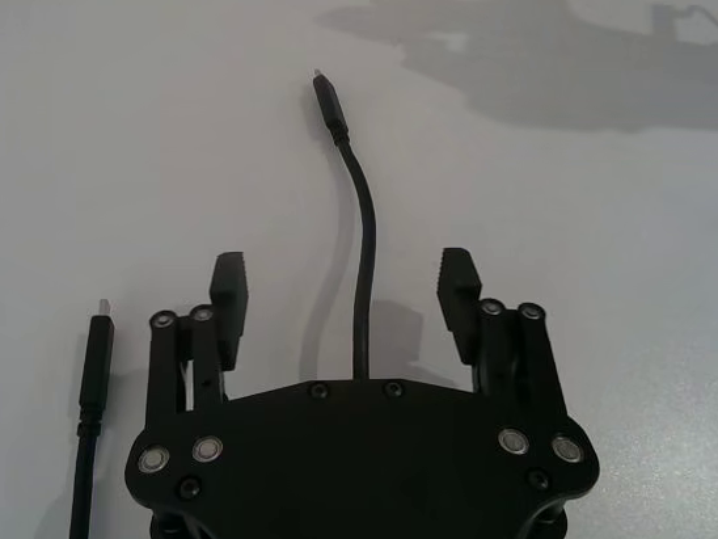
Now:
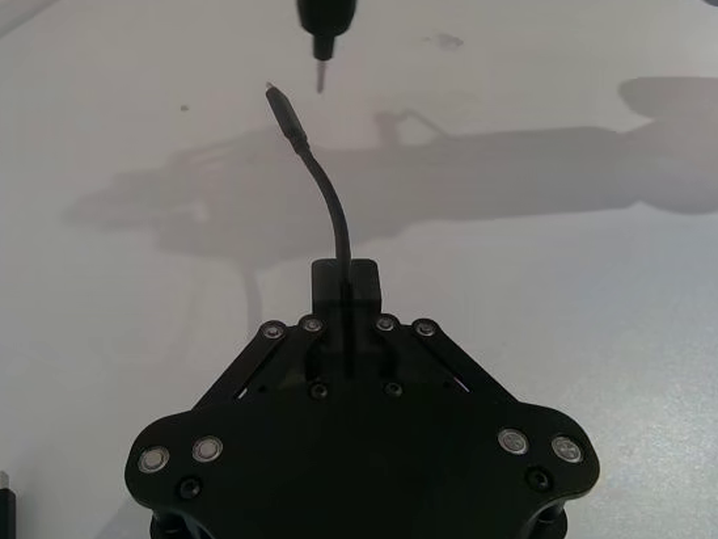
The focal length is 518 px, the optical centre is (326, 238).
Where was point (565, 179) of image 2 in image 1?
out of view
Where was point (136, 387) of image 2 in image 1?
[243, 251]
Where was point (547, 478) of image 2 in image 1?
on the gripper
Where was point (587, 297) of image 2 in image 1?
out of view
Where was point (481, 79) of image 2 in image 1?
[675, 1]
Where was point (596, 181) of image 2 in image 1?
out of view
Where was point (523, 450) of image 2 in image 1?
on the gripper
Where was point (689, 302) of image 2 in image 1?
out of view
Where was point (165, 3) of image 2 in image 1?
out of view
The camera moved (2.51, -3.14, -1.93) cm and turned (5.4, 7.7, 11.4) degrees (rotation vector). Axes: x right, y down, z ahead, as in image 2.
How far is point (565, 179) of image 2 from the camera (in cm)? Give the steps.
Match in image 1: out of view, so can't triangulate
Depth ~ 28.7 cm
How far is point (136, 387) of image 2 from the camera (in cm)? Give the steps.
Match in image 1: (243, 251)
Lens distortion: small
Corrected for the turn = (243, 251) rotated by (-5.4, -7.7, -11.4) degrees = (178, 325)
Shift in y = 325 - 387 = -62 px
Pixels from centre = 325 - 238 = 87 px
Depth = (focal length * move down - pixels from centre * move ahead) / shift = (518 * (-3.14) - 87 * (-1.93)) / (-62) = (-1626.52 - (-167.91)) / (-62) = -1458.61 / (-62) = 23.5 cm
